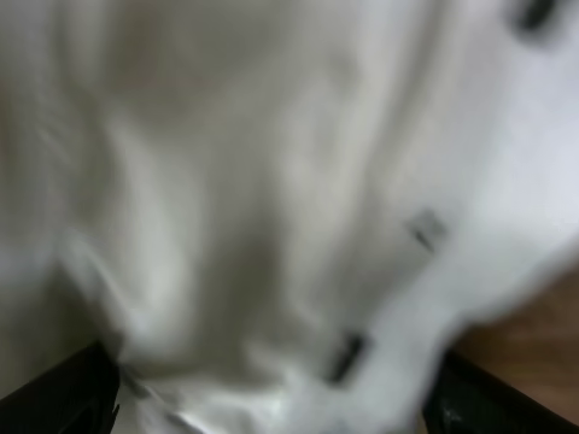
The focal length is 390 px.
Prompt: Would the tool's pointing direction hit within 0.026 metres of the white cloth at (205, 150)?
Response: no

